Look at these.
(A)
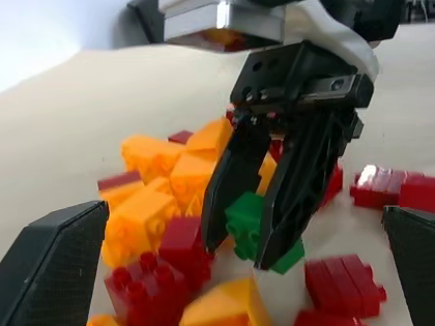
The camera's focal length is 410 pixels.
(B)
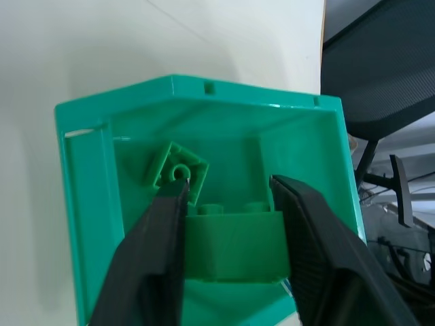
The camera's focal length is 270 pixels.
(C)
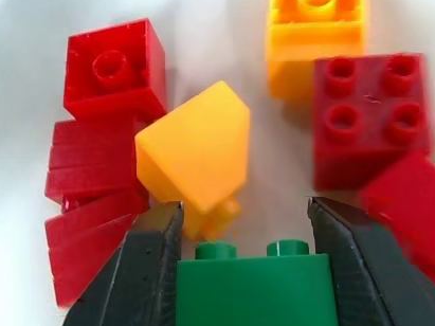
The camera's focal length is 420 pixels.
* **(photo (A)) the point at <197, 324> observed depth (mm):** 161
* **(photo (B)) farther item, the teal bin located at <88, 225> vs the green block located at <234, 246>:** teal bin
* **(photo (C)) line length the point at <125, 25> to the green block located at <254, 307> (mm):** 102
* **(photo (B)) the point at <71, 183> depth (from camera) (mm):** 114
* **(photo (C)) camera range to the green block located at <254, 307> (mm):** 79
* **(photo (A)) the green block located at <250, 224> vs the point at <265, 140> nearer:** green block located at <250, 224>
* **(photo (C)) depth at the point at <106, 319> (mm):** 62
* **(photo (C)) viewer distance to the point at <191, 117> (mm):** 115
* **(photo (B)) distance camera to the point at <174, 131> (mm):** 173
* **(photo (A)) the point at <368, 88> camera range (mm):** 185
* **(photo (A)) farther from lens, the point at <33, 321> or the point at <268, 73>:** point at <268, 73>
